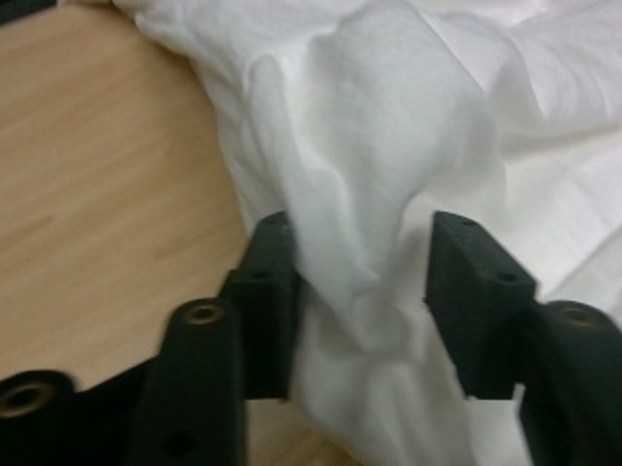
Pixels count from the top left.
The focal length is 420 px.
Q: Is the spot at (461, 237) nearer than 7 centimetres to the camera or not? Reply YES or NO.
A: NO
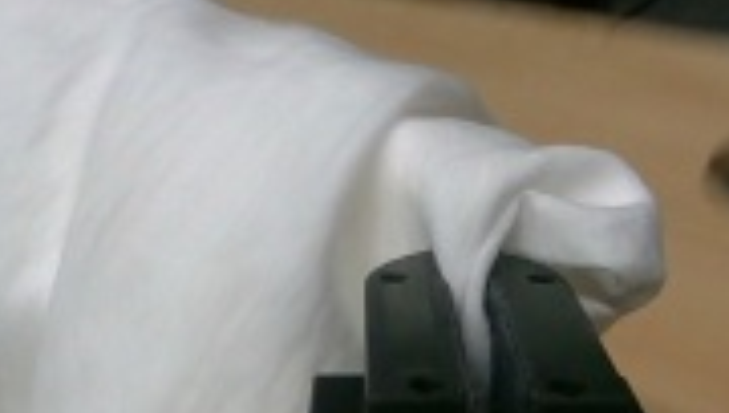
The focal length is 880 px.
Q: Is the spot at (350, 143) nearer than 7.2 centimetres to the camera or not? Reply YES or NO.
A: NO
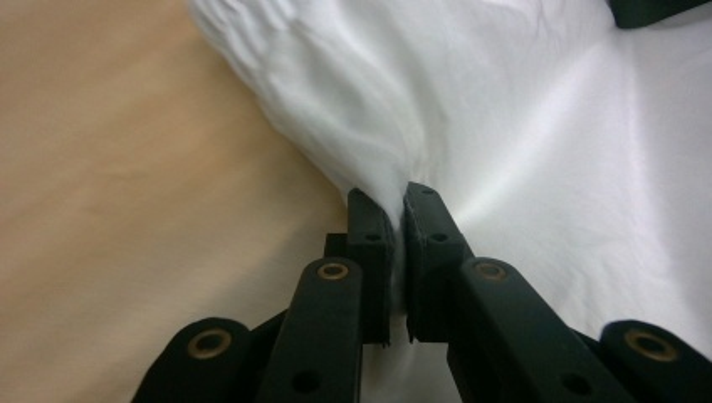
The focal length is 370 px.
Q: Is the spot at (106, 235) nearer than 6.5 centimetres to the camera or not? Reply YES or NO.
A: NO
